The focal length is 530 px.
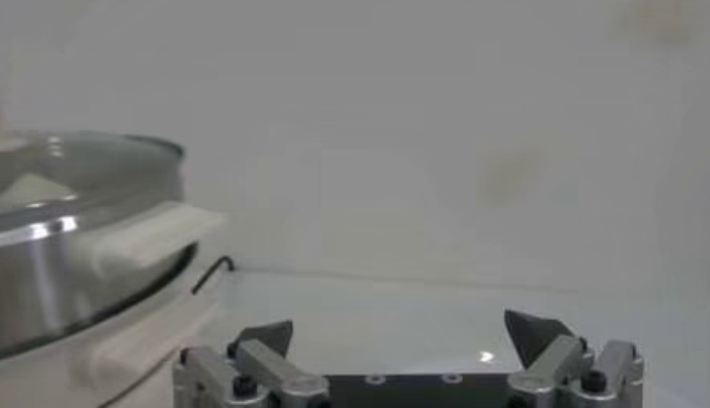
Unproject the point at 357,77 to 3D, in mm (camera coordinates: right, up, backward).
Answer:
(4, 145, -611)

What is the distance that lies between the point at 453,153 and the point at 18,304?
1.505 feet

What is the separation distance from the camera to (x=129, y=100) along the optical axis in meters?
0.698

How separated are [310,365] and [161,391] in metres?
0.180

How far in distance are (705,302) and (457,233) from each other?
0.974ft

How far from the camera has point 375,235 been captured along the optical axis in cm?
66.6

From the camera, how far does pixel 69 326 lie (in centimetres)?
28.9

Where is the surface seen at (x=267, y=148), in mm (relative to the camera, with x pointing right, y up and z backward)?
(-108, 69, -663)

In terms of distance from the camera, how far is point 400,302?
623mm

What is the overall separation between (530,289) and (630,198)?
15.7cm

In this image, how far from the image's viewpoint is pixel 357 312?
607 millimetres

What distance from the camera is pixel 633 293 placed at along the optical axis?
61.7 centimetres

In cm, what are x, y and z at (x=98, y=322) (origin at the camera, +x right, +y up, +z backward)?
(-14.2, -6.6, -29.9)

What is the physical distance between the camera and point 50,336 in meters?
0.283

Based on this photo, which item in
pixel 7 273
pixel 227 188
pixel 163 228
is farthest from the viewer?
pixel 227 188

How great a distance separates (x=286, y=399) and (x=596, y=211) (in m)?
0.544

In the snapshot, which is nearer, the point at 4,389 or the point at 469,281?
the point at 4,389

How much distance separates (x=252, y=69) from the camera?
637mm

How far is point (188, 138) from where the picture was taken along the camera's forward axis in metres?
0.684

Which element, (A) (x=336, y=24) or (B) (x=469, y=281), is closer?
(A) (x=336, y=24)

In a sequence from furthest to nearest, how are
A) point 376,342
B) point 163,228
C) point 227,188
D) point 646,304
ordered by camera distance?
1. point 227,188
2. point 646,304
3. point 376,342
4. point 163,228

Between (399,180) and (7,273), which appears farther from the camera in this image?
(399,180)

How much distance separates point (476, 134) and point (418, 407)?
489mm
